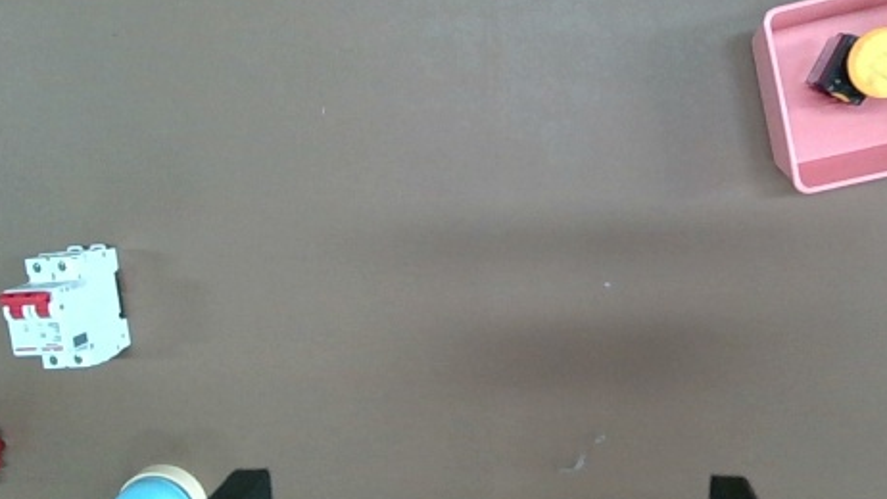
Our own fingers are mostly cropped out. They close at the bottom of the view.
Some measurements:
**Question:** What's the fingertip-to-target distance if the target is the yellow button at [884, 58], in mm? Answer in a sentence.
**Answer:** The yellow button at [884, 58] is located 351 mm from the end effector's fingertips.

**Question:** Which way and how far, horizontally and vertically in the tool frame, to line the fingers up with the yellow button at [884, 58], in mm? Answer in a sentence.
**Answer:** The in-plane displacement from the gripper axis to the yellow button at [884, 58] amounts to 201 mm to the right and 122 mm up.

